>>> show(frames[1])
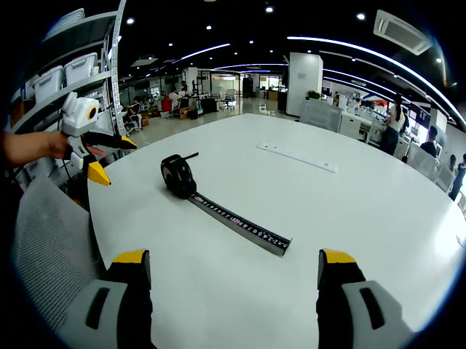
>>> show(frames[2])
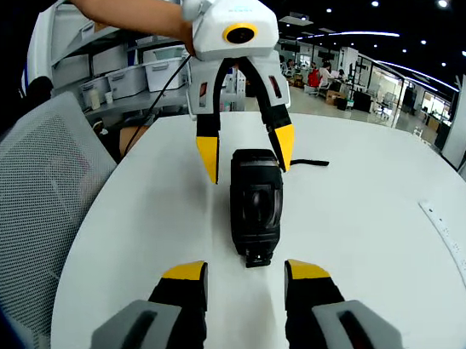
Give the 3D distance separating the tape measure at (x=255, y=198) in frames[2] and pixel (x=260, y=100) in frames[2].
about 10.0 cm

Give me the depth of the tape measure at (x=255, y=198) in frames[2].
about 13.8 cm

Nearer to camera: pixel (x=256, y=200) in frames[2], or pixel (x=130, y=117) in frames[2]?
pixel (x=256, y=200) in frames[2]

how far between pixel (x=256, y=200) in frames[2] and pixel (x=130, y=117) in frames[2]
about 190.9 cm

